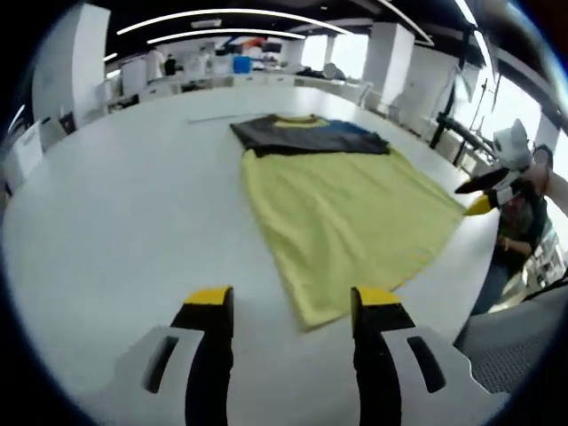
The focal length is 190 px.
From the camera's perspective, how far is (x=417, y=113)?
3.403 meters

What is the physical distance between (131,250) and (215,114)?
0.401 m

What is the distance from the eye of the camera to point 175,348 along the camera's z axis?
46mm

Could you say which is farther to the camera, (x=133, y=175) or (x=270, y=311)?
(x=133, y=175)

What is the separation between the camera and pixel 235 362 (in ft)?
0.283

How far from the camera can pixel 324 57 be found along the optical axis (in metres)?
4.556

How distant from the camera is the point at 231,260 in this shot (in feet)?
0.470

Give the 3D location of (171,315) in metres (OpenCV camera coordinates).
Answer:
(-0.086, 0.077, 0.099)

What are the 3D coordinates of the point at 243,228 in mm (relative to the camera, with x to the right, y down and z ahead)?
(-43, 18, 169)

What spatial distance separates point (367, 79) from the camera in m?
3.486

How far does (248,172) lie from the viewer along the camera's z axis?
0.228 m

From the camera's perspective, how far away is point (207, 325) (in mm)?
67

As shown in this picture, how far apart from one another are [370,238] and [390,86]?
14.837 feet

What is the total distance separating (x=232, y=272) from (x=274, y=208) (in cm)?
8.1

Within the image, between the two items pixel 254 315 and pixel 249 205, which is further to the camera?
pixel 249 205

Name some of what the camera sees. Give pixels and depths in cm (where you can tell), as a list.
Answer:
- broad white table (115, 204)
- flat yellow garment (355, 213): 20.3 cm

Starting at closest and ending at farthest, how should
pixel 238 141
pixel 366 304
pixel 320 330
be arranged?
pixel 366 304 < pixel 320 330 < pixel 238 141

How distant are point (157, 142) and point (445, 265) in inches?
19.77
